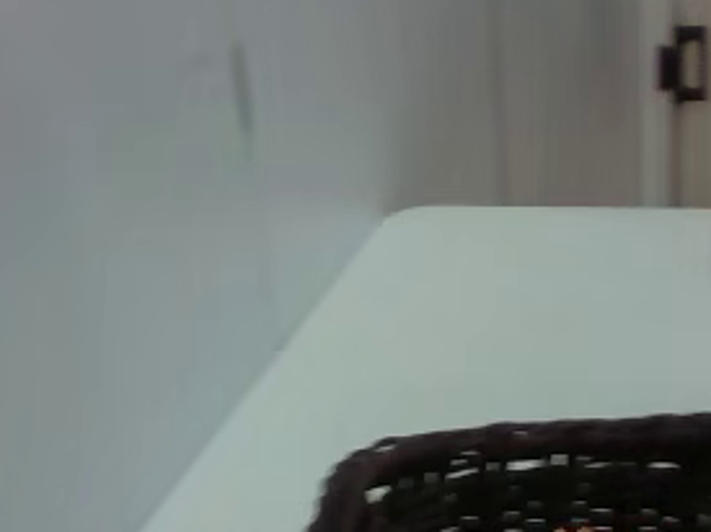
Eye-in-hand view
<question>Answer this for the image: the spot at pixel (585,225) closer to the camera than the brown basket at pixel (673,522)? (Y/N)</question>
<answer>N</answer>
